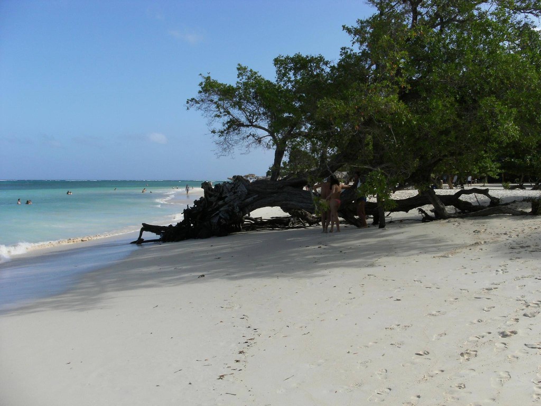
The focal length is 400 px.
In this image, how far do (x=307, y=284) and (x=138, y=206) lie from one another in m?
27.5

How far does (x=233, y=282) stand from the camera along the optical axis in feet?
20.0

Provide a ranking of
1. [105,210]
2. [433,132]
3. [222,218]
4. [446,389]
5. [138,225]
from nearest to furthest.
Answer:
[446,389], [433,132], [222,218], [138,225], [105,210]

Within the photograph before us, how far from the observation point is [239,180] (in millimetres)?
12898

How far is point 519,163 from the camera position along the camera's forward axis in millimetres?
10352

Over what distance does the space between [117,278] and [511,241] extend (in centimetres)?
684

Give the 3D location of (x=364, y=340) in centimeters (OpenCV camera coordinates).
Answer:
(84, 122, 359)

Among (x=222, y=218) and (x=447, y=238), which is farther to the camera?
(x=222, y=218)

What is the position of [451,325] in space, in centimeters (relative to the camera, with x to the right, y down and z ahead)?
(166, 112, 369)

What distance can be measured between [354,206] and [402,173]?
306cm

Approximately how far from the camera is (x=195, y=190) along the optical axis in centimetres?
7306

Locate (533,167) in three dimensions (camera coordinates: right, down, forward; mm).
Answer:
(6465, -875, 9922)

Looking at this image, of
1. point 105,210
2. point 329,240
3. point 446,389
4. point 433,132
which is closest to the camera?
point 446,389

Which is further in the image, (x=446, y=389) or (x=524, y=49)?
(x=524, y=49)

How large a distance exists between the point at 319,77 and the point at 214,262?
216 inches

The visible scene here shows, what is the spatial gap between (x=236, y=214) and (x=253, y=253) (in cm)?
431

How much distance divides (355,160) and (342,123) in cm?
251

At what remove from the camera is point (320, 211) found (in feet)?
31.5

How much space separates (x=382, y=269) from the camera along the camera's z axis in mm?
6008

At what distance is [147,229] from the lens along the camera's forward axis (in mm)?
13211

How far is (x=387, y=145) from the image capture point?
339 inches

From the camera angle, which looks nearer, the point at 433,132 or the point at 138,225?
the point at 433,132

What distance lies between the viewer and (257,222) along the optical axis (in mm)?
13727
